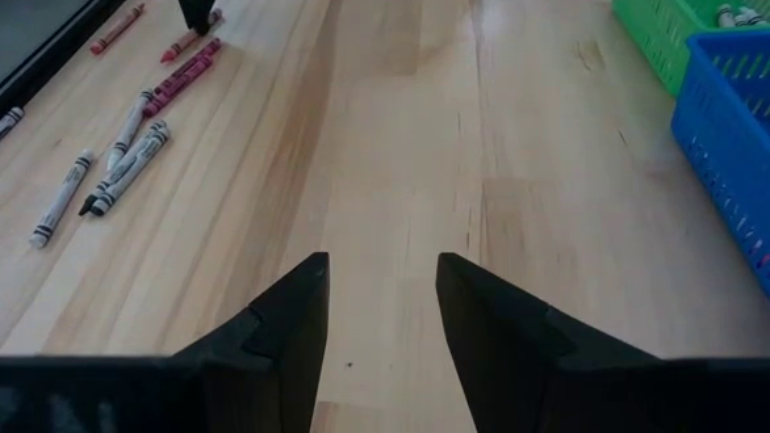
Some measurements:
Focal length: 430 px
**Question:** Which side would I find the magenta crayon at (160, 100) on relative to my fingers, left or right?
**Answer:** Left.

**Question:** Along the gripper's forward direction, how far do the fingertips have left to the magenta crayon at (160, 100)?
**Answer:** About 252 mm.

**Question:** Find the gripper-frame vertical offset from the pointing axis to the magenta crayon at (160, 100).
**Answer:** 15 mm up.

